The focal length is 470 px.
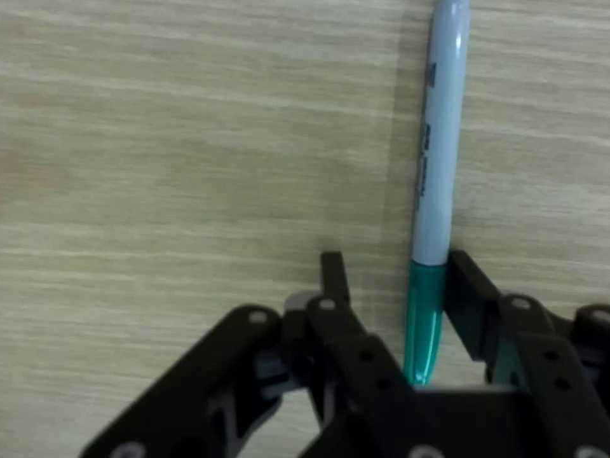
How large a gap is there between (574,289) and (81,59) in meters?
0.187

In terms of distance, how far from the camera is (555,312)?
0.567ft

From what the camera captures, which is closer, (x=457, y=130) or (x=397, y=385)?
(x=397, y=385)

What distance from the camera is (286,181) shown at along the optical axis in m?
0.160

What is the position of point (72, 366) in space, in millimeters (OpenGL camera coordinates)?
(-92, -55, -185)

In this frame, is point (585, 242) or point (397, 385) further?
point (585, 242)

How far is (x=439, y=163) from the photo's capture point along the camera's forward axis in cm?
15.0

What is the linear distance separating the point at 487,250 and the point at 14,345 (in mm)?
184

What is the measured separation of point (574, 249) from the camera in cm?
16.5

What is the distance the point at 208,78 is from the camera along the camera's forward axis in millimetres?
150

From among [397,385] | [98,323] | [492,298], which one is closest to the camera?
[397,385]

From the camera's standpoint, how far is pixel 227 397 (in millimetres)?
97

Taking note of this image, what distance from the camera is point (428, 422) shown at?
0.076 meters

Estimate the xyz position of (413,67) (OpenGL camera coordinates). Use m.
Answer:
(0.034, 0.051, -0.148)

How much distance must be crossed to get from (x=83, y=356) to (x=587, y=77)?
0.205 meters

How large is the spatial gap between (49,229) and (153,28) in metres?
0.080

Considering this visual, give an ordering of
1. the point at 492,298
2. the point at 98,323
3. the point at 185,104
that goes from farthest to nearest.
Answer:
the point at 98,323
the point at 185,104
the point at 492,298

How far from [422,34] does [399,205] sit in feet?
0.180

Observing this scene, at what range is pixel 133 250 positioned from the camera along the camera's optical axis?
16.9cm

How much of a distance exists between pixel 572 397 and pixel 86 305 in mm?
160

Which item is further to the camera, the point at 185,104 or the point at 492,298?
the point at 185,104

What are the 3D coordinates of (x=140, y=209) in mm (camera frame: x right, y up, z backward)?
(-58, 7, -164)

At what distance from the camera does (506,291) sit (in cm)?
17.1
